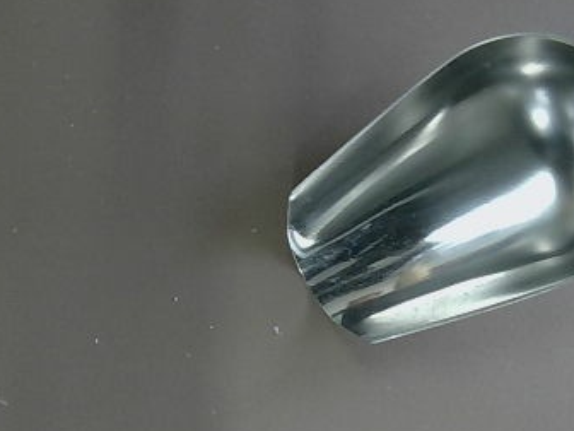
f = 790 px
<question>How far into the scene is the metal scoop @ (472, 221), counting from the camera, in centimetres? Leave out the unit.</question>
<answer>30.7</answer>
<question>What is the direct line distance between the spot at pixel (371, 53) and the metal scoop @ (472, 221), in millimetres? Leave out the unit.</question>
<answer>88</answer>
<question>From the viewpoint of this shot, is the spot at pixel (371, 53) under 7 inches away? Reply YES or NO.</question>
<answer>NO</answer>
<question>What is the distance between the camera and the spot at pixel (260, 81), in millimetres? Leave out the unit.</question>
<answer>347</answer>
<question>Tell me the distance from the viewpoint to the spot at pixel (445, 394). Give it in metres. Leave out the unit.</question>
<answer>0.333</answer>
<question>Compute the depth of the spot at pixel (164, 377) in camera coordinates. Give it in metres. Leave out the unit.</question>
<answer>0.342</answer>
